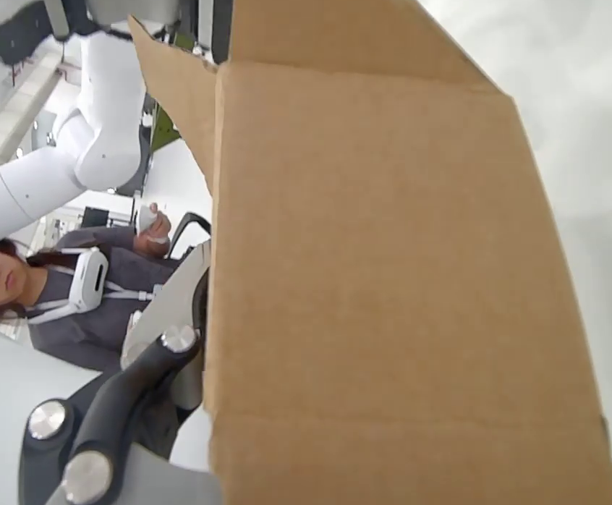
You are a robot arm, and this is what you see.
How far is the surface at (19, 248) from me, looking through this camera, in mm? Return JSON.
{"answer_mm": 788}

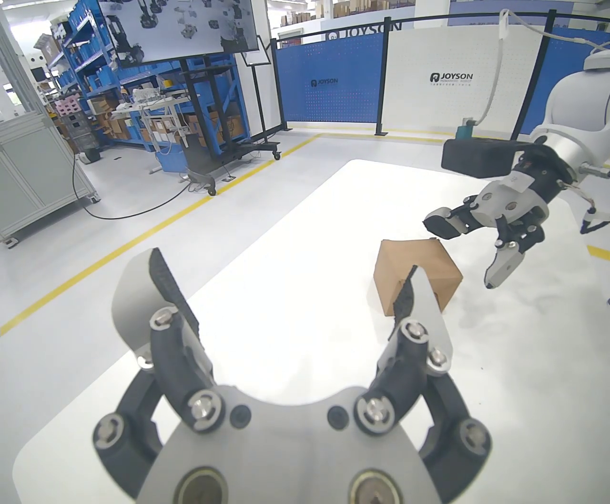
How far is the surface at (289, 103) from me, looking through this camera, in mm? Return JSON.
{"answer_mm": 3368}

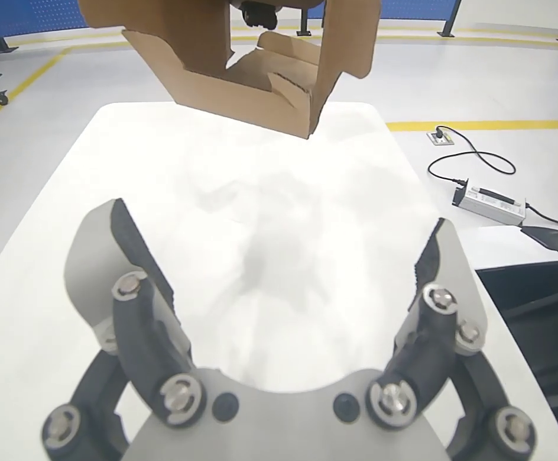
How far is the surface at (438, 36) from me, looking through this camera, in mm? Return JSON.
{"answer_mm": 2627}

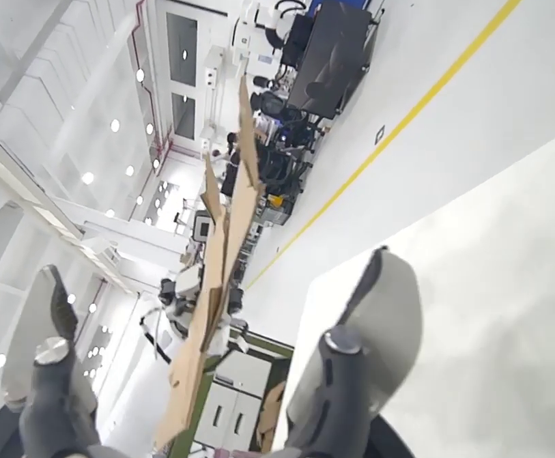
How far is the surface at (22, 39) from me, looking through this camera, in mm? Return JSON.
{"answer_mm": 3545}

